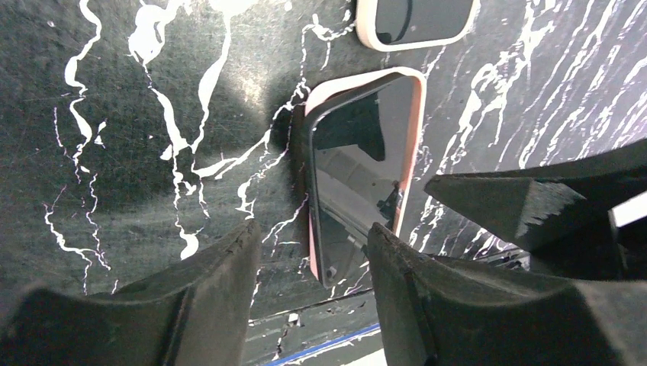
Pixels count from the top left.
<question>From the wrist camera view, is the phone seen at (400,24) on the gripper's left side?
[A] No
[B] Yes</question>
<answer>A</answer>
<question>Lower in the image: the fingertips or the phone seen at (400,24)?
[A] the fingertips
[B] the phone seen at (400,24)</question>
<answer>A</answer>
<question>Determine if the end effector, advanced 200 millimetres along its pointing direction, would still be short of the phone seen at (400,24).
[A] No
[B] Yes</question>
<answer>A</answer>
